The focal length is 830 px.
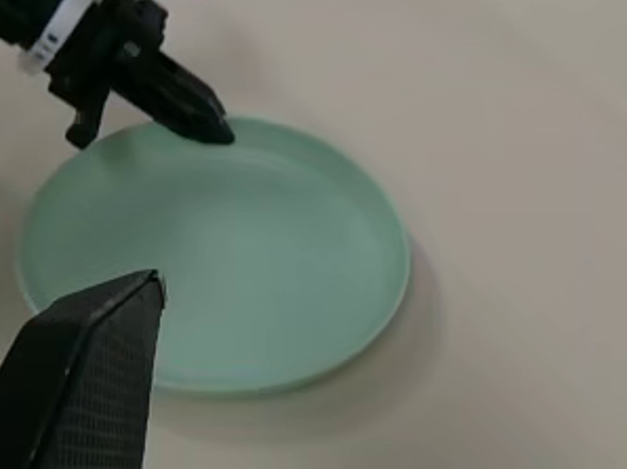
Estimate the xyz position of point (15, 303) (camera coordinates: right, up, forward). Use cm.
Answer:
(-13.8, -3.2, 38.6)

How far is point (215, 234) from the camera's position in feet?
1.416

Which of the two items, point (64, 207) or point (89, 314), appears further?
point (64, 207)

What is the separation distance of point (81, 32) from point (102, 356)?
353 mm

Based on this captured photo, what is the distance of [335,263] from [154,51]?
0.144 m

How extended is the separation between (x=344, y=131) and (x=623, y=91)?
22.3cm

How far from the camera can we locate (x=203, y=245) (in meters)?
0.426

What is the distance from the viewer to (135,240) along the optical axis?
0.420 m

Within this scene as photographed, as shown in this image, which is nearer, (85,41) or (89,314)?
(89,314)

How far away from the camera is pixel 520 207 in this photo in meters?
0.483

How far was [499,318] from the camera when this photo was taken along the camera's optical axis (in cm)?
41.5

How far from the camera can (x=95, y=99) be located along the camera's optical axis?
1.404 feet

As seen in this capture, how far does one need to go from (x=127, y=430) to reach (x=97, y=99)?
36.4cm

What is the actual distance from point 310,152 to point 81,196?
127mm

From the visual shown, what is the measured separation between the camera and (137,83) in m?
0.427

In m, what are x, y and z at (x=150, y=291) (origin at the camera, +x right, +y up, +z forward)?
(-0.019, -0.007, 0.099)

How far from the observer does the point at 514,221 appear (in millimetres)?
473

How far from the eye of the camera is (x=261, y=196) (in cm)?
45.5

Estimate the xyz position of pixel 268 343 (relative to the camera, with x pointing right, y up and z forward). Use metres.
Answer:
(-0.021, -0.050, 0.385)

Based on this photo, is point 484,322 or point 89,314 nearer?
point 89,314
